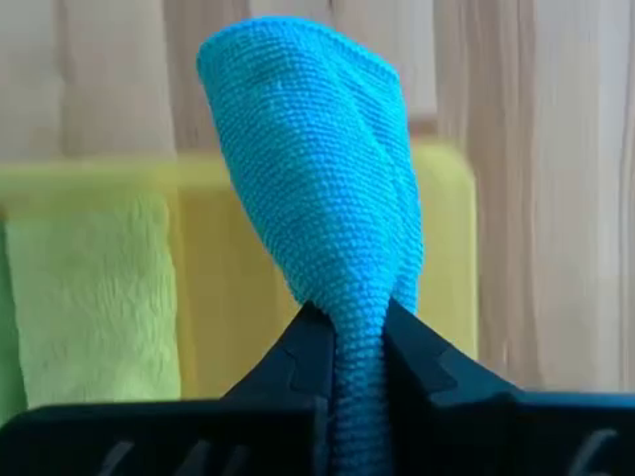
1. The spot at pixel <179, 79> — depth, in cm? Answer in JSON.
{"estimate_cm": 20.1}
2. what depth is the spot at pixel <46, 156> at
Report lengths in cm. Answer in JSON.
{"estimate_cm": 19.8}
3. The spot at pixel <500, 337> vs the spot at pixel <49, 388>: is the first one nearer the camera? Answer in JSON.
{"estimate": false}
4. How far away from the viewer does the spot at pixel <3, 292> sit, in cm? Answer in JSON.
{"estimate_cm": 19.3}
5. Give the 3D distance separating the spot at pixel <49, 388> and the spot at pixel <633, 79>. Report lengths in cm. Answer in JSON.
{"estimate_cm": 32.1}
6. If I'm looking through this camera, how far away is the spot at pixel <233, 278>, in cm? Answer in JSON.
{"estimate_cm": 21.1}
